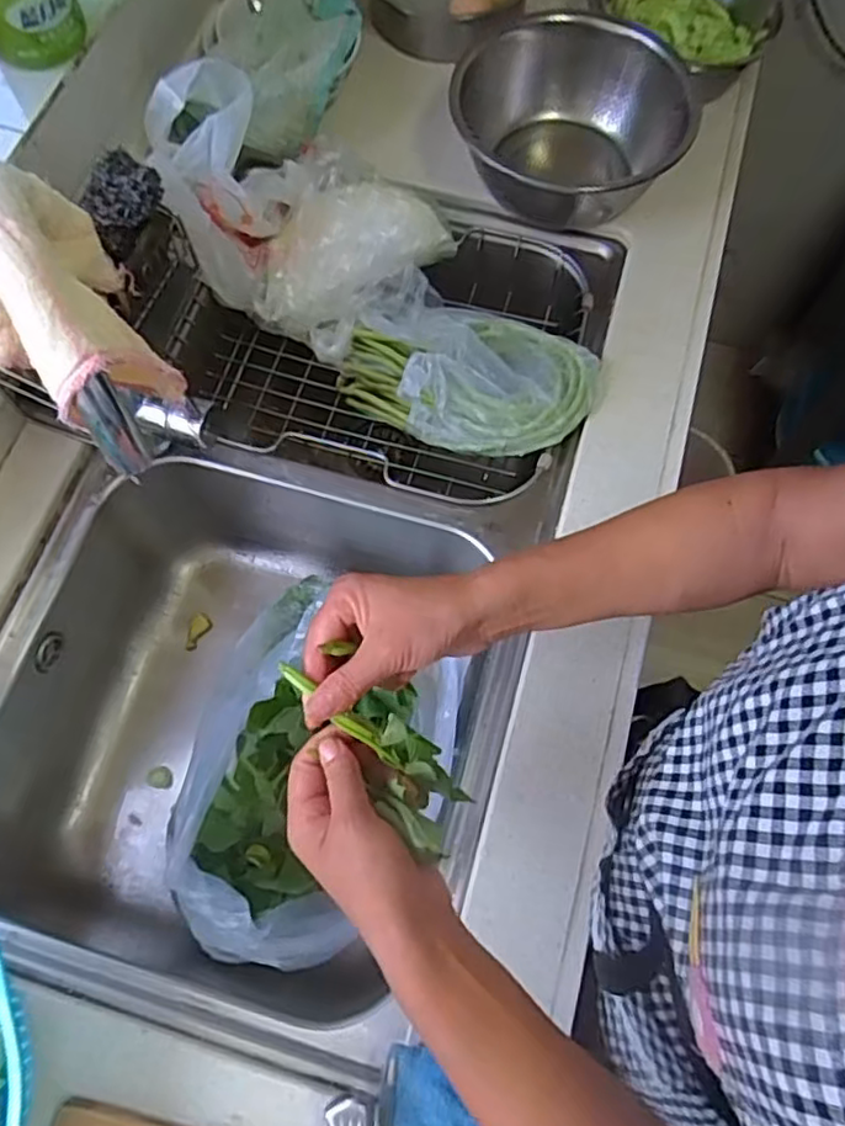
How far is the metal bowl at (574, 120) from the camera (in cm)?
78.4
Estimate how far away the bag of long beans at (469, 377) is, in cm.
74.4
